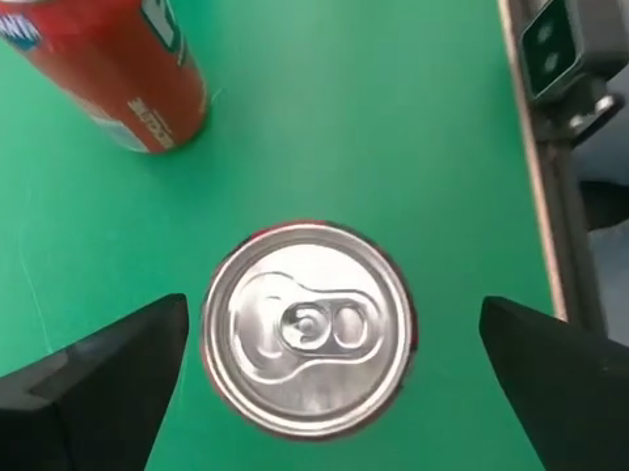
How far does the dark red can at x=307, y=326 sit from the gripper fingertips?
9 millimeters
